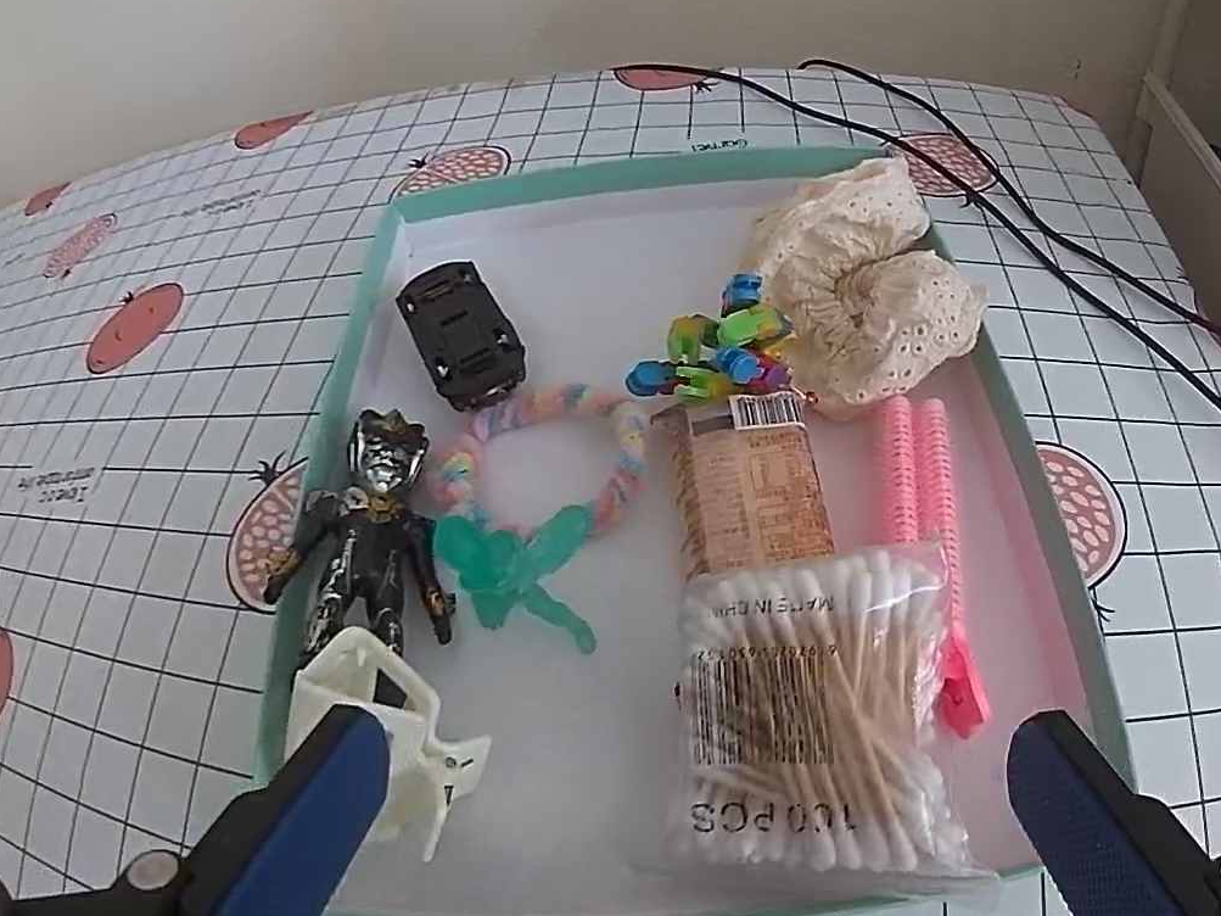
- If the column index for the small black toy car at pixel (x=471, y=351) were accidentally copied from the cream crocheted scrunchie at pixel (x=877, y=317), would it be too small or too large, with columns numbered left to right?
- Too large.
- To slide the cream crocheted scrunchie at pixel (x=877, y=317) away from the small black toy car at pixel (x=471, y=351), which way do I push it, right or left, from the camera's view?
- Right.
